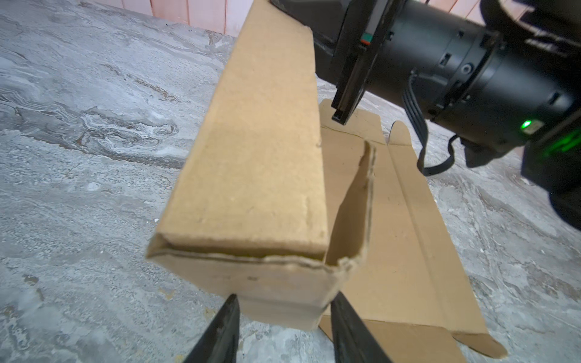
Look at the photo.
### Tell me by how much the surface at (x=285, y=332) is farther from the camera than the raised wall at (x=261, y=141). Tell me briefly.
Just about 4.1 inches.

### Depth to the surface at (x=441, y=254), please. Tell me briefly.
Close to 10.7 inches.

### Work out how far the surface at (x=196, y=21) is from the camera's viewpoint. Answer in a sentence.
It's roughly 16.7 inches from the lens.

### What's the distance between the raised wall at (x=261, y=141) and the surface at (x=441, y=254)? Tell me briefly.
roughly 12.2 inches

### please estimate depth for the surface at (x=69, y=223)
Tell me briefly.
7.1 inches from the camera.

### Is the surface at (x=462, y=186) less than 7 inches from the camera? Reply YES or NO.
NO.

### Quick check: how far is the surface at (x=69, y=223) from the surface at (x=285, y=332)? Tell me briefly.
Looks like 8.4 inches.

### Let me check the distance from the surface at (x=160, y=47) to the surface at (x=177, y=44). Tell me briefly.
Looks like 1.3 inches.

